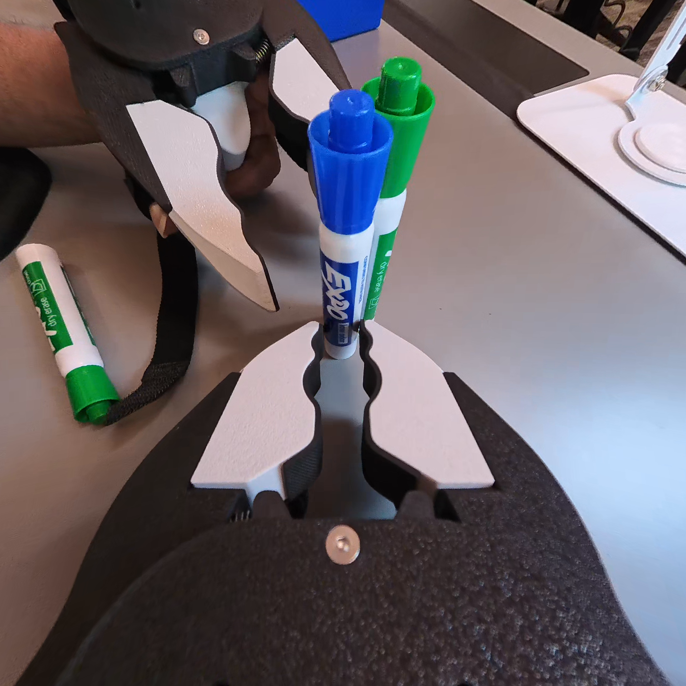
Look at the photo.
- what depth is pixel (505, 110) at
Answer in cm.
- 27.1 cm
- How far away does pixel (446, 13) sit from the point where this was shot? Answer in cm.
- 35.1 cm
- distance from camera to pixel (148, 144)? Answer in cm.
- 11.2 cm
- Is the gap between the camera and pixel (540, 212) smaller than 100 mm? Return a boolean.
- false
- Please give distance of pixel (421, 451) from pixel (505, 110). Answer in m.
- 0.345 m
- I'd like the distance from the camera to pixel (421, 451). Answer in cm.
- 7.0 cm
